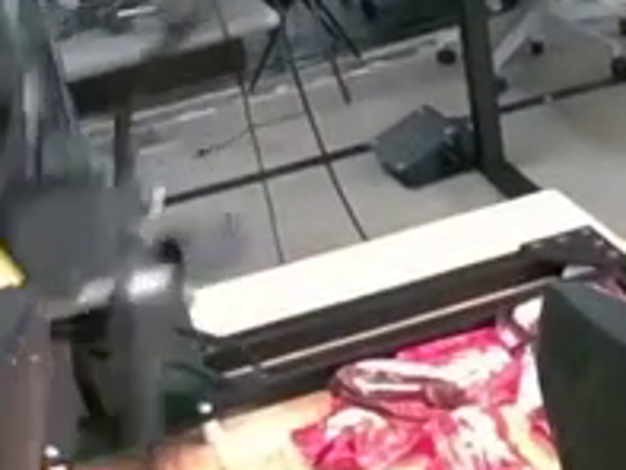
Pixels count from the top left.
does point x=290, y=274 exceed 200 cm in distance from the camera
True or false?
false

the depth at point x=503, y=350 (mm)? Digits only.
730

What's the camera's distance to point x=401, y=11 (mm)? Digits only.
3839

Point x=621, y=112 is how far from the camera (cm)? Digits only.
312.7

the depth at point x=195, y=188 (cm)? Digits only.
311.6

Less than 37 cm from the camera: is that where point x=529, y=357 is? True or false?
false

